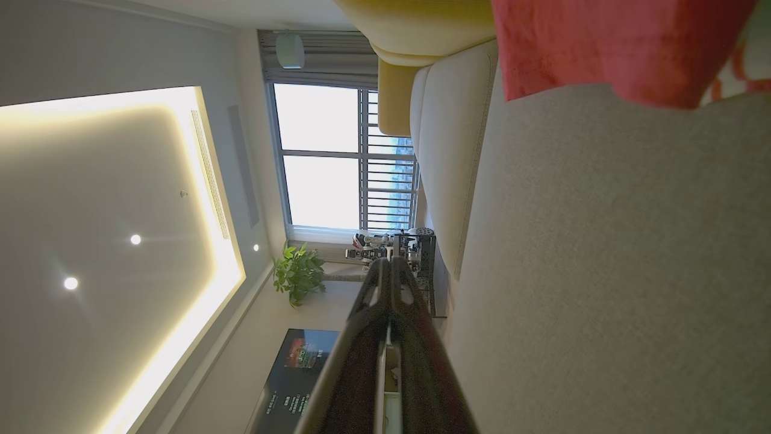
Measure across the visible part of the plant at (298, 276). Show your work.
Real span ≈ 71.3 cm
Edge pixels: (298, 250), (300, 305)
Span in pixels = √((300 − 298)² + (305 − 250)²) = 55 px
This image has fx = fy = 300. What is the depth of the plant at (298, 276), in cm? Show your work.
Depth = focal length × real span ÷ span in pixels = 300 × 71.3 ÷ 55 = 388.9 cm
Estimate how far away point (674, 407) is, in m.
0.122
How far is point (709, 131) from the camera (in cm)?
10.7
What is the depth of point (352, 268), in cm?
416.0
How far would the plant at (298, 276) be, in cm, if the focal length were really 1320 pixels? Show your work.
Depth = focal length × real span ÷ span in pixels = 1320 × 71.3 ÷ 55 = 1711.2 cm
